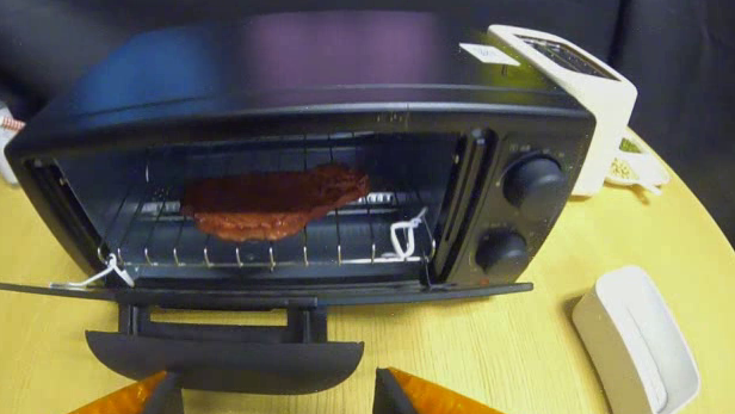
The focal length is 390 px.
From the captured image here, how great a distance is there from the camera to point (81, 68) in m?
0.589

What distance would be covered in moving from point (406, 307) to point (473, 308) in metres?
0.054

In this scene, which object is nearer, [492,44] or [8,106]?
[492,44]

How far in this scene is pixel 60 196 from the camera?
15.6 cm

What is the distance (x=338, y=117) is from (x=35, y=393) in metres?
0.318

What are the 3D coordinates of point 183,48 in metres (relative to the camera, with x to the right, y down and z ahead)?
(-0.122, -0.132, 0.232)

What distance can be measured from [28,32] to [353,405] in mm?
895

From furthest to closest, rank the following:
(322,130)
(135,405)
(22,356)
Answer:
(22,356) > (322,130) > (135,405)

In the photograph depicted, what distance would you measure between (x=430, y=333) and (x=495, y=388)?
0.071 m

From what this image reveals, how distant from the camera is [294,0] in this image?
63.4 cm

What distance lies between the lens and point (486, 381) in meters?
0.243

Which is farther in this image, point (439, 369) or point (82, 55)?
point (82, 55)

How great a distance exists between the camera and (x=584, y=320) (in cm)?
26.5

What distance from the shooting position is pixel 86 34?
54.8cm

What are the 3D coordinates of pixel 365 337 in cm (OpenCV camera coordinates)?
(0.2, 10.8, 27.3)

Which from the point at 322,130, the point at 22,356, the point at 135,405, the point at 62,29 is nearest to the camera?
the point at 135,405

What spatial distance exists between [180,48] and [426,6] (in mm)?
626

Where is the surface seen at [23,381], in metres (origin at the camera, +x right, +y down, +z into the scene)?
(-0.265, 0.164, 0.191)

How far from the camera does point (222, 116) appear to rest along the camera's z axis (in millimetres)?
146

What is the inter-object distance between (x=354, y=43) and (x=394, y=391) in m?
0.219

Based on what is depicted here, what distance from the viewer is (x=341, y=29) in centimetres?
26.0

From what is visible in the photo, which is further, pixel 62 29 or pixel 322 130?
pixel 62 29

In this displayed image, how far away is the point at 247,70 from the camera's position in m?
0.187
